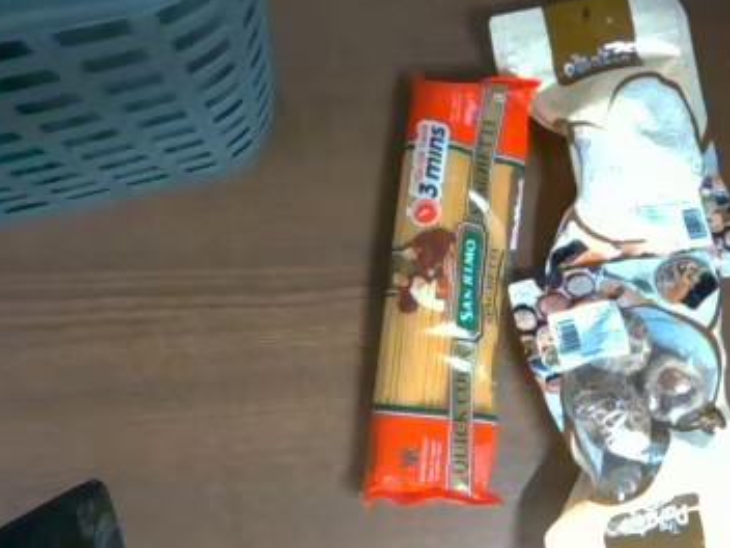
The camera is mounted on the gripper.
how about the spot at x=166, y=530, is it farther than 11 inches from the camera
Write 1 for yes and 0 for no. 1
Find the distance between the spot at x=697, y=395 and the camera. 0.440 metres from the camera.
